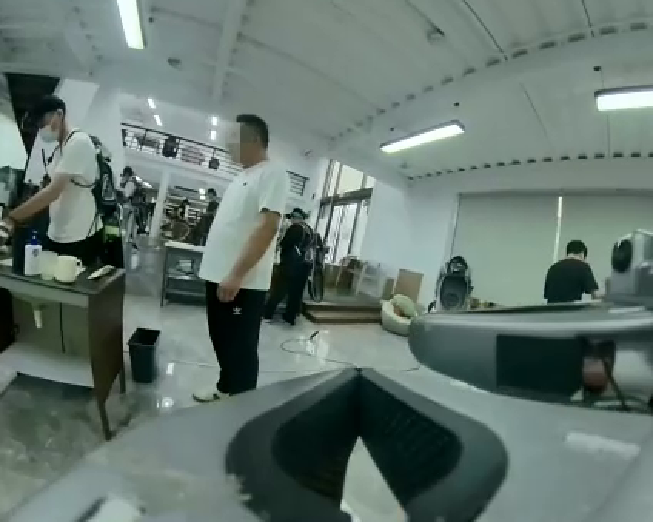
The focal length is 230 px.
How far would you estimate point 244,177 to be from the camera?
3.654 feet

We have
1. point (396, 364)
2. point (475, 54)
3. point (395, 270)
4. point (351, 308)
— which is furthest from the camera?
point (395, 270)

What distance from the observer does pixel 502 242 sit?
294.5 centimetres

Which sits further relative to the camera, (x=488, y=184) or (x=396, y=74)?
(x=488, y=184)

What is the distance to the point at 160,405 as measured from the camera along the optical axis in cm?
111.1

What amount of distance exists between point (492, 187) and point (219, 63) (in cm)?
390.8

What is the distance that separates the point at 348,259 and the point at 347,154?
2390mm

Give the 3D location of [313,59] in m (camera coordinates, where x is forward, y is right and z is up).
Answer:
(1.847, -0.176, 1.962)

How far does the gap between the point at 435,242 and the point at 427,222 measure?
435 millimetres

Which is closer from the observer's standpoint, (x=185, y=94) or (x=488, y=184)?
(x=185, y=94)

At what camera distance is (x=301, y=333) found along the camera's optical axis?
9.116ft

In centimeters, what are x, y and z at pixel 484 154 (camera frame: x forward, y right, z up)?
(269.8, 222.7, 153.3)

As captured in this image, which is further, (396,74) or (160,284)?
(160,284)

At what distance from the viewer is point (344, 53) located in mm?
1691

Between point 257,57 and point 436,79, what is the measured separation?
5.906ft

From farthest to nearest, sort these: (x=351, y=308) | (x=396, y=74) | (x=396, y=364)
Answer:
(x=351, y=308), (x=396, y=364), (x=396, y=74)

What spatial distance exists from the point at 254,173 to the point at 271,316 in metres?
2.33

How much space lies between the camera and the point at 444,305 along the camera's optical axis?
250.9cm

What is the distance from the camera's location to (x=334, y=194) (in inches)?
232.74

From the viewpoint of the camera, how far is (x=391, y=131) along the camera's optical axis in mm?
2823

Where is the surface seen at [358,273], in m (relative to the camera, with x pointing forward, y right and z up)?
(5.008, 0.682, -0.273)

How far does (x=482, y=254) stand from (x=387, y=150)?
221.3 centimetres

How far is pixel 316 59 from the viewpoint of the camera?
6.031 feet
